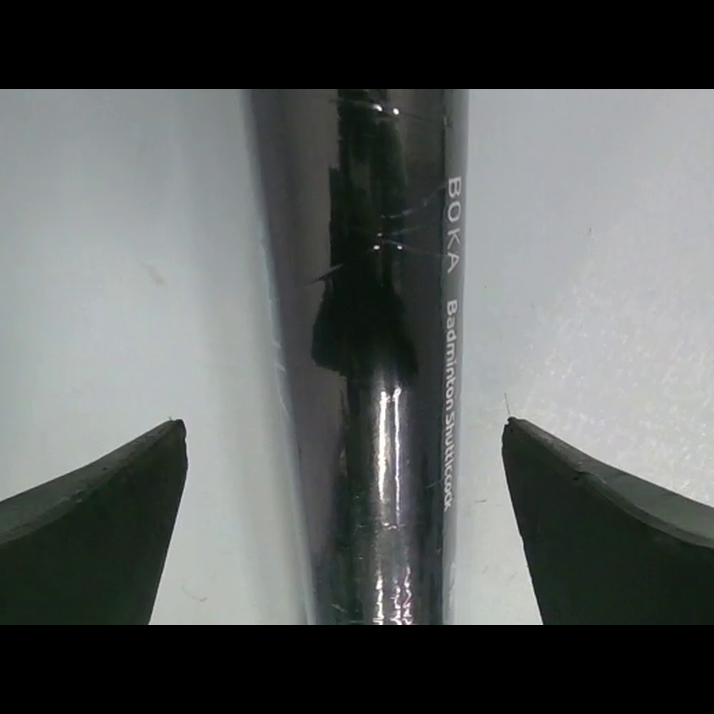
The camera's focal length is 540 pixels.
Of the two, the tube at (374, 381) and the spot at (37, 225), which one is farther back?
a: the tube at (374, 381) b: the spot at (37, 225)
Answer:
b
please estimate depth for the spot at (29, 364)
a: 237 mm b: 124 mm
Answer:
a
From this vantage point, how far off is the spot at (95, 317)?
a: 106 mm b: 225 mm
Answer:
b
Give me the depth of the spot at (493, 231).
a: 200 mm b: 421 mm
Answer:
a
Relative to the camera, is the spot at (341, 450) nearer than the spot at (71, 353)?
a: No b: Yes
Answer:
b
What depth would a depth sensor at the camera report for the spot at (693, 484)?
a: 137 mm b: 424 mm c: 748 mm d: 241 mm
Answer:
d
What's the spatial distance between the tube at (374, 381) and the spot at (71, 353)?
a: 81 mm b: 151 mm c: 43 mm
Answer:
b
